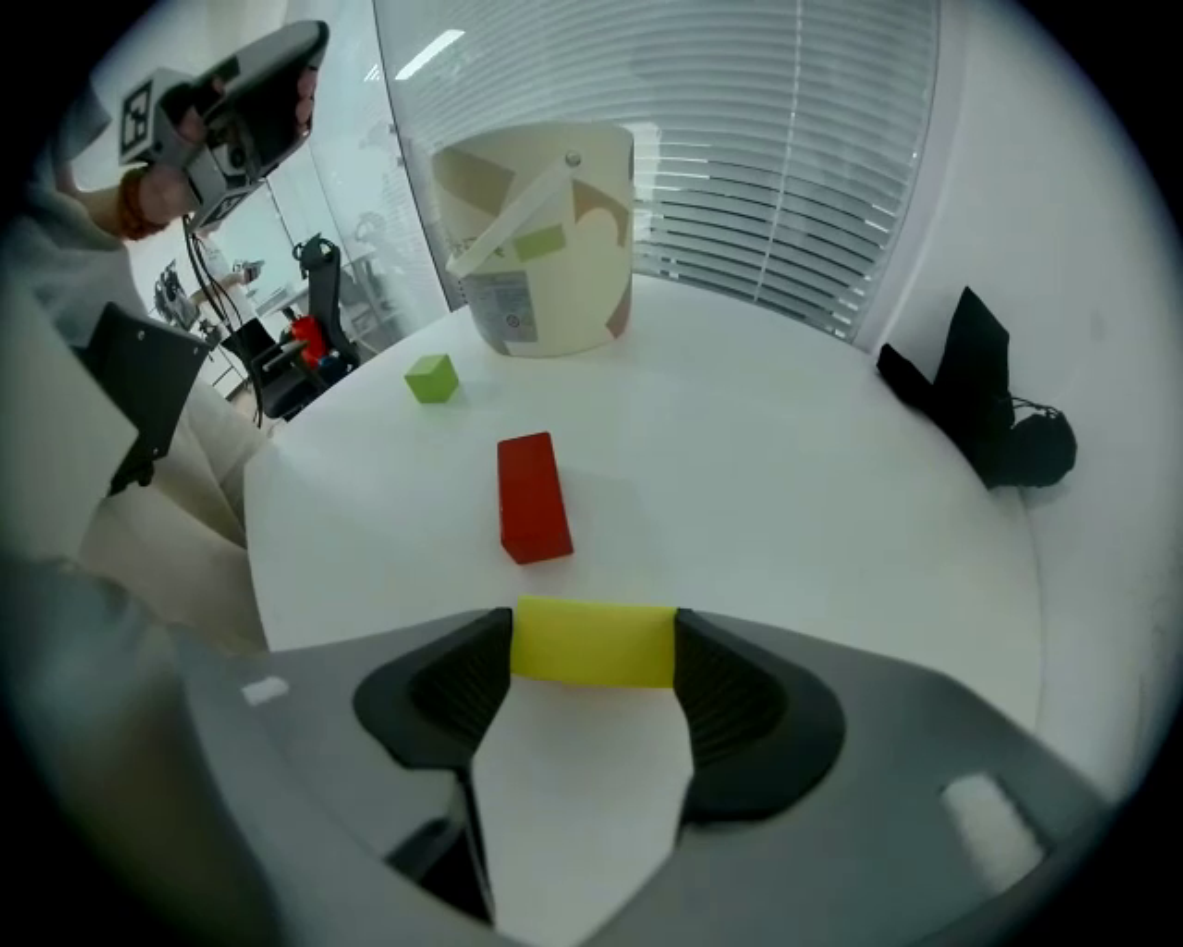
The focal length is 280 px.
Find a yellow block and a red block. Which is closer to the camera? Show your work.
Yellow block: at (594, 639), depth ≈ 10.3 cm
Red block: at (531, 494), depth ≈ 12.8 cm
Comparison: 10.3 < 12.8
Answer: yellow block
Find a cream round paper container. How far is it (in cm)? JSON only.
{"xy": [548, 278], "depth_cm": 19.1}
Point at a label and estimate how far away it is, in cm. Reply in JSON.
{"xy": [505, 309], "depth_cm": 21.3}
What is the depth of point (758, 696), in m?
0.05
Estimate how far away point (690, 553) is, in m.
0.14
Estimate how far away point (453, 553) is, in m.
0.14
